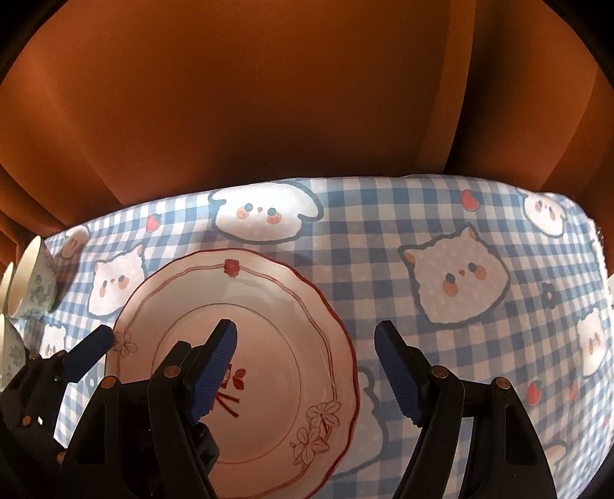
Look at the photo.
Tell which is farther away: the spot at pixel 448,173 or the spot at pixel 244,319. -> The spot at pixel 448,173.
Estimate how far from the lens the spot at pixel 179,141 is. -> 18 cm.
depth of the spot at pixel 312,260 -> 18 cm.
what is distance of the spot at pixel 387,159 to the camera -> 20 cm.
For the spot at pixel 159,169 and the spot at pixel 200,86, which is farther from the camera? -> The spot at pixel 159,169.
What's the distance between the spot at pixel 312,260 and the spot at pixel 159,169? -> 19 cm.
